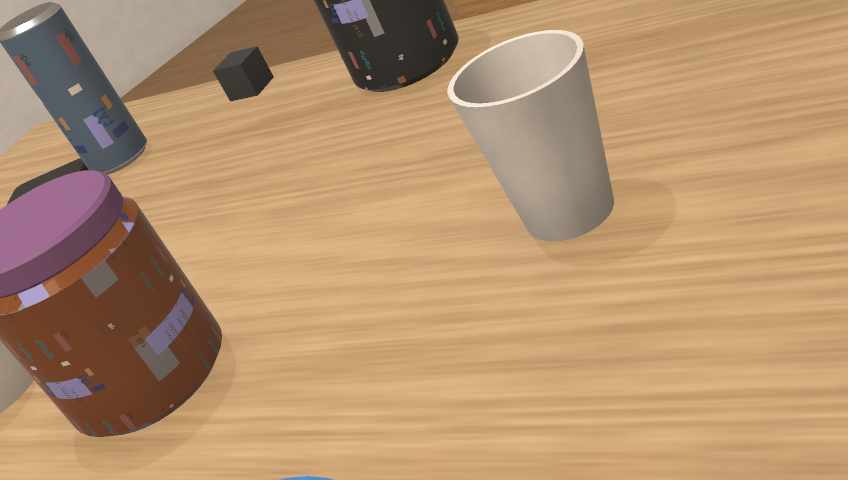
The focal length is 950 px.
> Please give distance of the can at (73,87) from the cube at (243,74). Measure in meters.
0.132 m
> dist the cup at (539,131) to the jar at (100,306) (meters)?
0.213 m
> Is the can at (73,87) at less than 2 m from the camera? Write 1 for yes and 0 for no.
1
